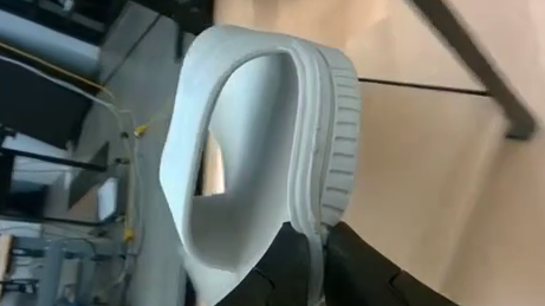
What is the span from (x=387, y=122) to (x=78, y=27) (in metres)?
5.903

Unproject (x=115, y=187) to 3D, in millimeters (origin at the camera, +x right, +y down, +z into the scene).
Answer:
(-1515, 333, 3661)

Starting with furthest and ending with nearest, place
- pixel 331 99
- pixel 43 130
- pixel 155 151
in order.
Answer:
pixel 43 130
pixel 155 151
pixel 331 99

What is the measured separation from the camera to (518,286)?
208 mm

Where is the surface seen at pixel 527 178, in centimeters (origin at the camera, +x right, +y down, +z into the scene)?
(14.8, 1.5, 22.0)

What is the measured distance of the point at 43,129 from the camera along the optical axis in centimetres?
445.9

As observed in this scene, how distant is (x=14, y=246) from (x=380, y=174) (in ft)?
11.180

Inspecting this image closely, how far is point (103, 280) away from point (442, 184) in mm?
3433

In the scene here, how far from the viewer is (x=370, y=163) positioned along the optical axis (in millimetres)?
249

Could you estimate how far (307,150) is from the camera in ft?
0.325

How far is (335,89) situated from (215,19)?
54.9 cm

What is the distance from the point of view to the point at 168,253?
8.996 ft

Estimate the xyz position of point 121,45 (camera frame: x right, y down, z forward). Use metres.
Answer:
(-1.965, -1.390, 5.051)

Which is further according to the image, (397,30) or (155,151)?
(155,151)

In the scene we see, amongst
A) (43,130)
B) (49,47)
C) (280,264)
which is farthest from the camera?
(49,47)

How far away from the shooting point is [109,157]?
435.4 centimetres

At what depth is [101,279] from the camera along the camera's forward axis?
3.111 metres

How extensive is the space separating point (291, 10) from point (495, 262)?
347 millimetres

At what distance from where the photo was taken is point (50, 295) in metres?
2.534

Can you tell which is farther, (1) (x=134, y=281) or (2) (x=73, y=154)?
(2) (x=73, y=154)

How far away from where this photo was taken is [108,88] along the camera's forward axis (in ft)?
16.799

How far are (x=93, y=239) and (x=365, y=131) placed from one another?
11.444 feet
